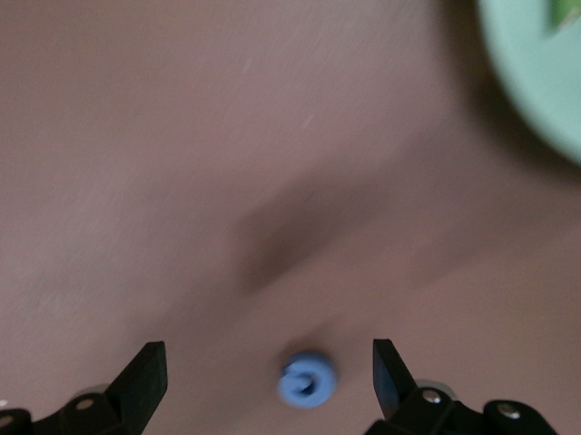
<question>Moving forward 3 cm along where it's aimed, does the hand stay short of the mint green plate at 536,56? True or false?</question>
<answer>False</answer>
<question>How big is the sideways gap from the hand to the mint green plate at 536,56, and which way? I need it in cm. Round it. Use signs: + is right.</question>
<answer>+12</answer>
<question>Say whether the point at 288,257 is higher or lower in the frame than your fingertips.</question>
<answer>Higher</answer>
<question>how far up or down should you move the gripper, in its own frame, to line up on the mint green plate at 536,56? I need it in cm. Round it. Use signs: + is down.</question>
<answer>-13</answer>
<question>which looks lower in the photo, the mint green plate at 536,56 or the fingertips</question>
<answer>The fingertips</answer>
